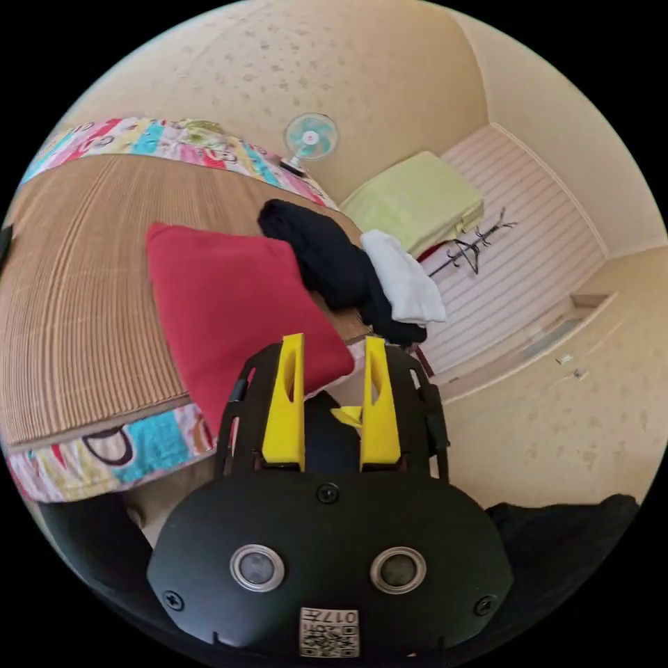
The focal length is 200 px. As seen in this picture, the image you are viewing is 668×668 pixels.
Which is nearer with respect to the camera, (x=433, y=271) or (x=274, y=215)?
(x=274, y=215)

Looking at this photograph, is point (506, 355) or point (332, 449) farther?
point (506, 355)

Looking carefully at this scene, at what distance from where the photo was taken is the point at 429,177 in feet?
4.912

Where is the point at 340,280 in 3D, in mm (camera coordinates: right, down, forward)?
(10, -153, 480)

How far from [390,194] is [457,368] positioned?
2.132 m

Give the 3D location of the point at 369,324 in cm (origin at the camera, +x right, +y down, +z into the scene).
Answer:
(10.1, -4.9, 59.1)

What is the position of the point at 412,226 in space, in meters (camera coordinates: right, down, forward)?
(0.748, -1.131, 1.673)

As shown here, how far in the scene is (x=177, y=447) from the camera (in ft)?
0.550

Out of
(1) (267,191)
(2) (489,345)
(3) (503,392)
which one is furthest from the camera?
(2) (489,345)

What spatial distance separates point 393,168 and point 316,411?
2487mm

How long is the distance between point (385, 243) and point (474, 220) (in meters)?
1.953

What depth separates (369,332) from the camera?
0.574 metres

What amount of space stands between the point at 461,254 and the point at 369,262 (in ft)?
5.766

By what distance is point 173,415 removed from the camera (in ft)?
0.569

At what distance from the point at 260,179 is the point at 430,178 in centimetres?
183.6

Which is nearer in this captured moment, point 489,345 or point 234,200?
point 234,200

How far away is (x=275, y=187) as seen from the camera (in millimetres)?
727

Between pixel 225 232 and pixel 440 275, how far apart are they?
2263 mm

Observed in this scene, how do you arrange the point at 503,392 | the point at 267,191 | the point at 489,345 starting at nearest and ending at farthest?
the point at 267,191 → the point at 503,392 → the point at 489,345

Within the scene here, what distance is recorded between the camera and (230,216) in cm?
42.4

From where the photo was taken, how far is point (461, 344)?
6.832 ft

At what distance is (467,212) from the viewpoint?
4.774ft

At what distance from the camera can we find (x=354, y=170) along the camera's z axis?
1555 mm
